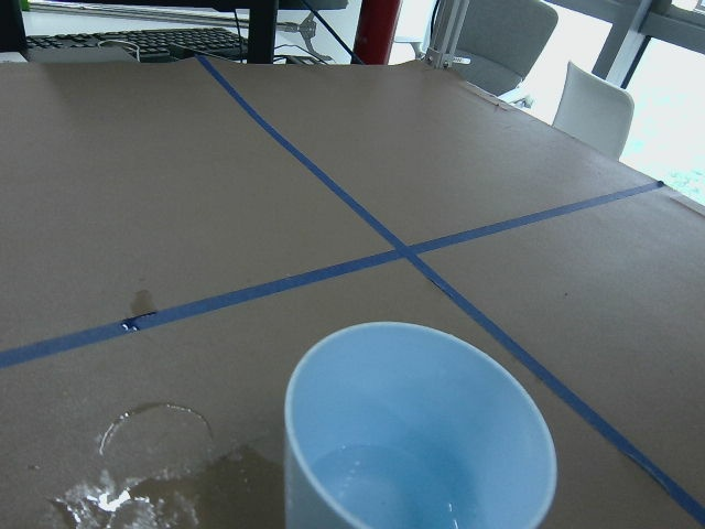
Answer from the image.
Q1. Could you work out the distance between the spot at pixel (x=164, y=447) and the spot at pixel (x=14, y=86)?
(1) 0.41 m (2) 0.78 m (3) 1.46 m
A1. 1

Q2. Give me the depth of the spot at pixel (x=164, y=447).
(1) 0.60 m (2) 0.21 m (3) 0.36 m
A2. 2

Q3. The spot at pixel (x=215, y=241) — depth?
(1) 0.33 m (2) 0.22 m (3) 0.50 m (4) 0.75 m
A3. 1

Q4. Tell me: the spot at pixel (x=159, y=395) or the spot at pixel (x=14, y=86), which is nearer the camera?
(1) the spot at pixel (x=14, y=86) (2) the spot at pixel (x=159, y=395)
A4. 2

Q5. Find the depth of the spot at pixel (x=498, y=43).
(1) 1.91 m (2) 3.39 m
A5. 1

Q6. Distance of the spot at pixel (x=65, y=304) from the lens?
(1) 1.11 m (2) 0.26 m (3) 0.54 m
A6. 2

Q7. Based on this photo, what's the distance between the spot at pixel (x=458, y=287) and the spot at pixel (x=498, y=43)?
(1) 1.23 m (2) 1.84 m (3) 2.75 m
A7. 2

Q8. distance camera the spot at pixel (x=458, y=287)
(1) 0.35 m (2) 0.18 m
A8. 1

